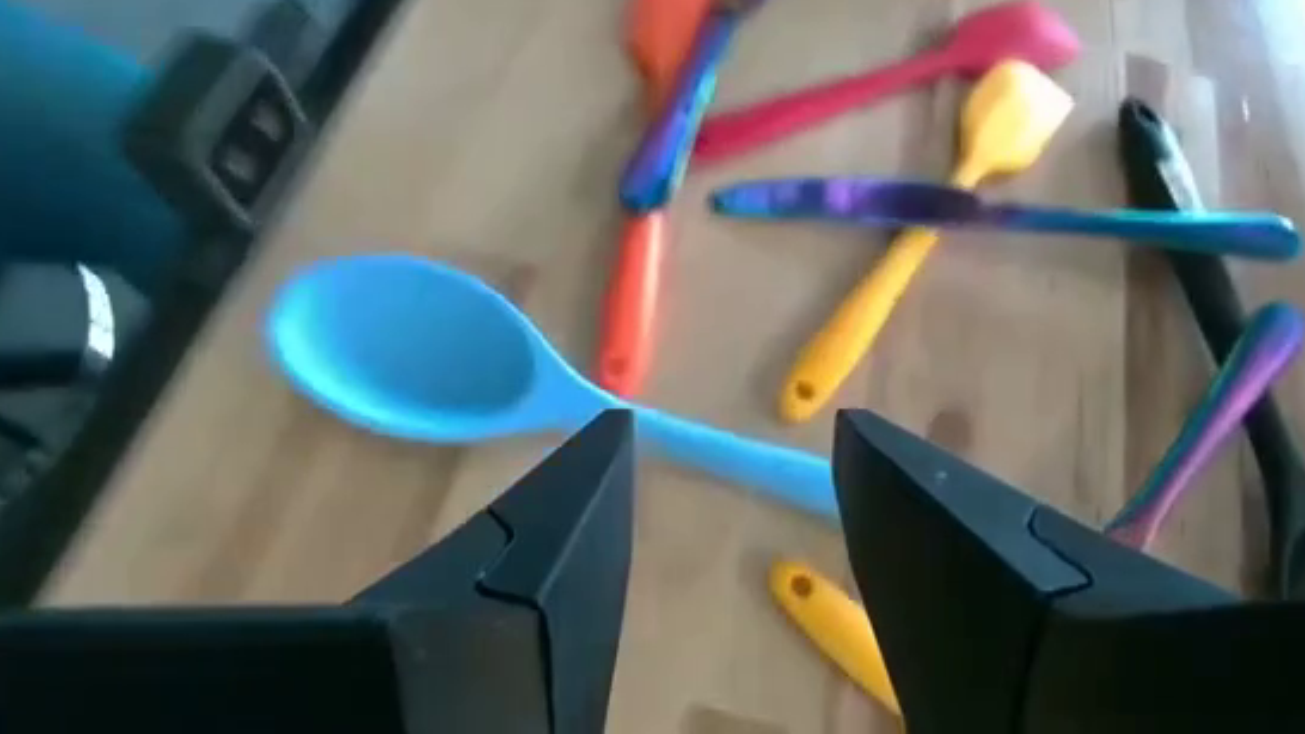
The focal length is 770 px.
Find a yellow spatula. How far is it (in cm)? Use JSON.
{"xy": [1016, 108], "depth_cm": 33.2}
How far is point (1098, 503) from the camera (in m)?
0.27
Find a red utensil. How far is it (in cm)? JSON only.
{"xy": [1016, 29], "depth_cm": 35.3}
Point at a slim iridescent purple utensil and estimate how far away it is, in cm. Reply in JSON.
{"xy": [852, 199], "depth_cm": 29.9}
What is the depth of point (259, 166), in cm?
25.2
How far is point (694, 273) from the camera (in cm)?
28.6
